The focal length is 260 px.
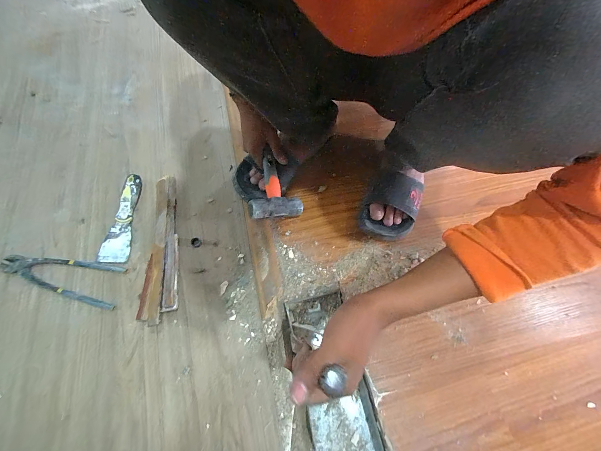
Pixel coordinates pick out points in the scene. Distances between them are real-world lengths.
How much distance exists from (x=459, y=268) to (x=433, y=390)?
28.3cm

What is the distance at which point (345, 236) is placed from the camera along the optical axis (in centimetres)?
53.8

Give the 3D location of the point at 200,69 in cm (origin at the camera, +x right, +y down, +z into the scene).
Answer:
(-28.2, -44.1, 73.1)

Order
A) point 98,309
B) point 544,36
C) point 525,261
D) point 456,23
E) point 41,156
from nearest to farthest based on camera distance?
point 544,36 → point 456,23 → point 525,261 → point 98,309 → point 41,156

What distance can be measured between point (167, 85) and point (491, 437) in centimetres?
101.5

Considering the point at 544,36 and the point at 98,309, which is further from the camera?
the point at 98,309

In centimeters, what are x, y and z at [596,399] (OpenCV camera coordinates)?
(49.6, 29.1, 43.3)

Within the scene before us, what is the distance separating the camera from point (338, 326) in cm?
26.2

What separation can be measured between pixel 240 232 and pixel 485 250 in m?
0.42

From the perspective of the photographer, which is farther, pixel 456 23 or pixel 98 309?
pixel 98 309

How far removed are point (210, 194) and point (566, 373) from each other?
747 millimetres

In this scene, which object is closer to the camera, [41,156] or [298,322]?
[298,322]

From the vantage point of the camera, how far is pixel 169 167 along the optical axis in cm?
59.4

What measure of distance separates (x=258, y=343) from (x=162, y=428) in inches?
7.19

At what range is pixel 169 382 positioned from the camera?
42.5cm

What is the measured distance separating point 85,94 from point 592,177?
38.67 inches

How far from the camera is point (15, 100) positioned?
2.109 ft

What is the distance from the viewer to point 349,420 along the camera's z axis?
1.464 ft

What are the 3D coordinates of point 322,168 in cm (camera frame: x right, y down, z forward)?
(4.7, -12.4, 56.3)

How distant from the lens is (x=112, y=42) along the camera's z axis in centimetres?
77.4

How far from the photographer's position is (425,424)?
1.335ft

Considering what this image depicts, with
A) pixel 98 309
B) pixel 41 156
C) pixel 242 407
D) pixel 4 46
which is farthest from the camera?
pixel 4 46

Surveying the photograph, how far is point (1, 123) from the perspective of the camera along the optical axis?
2.015 ft
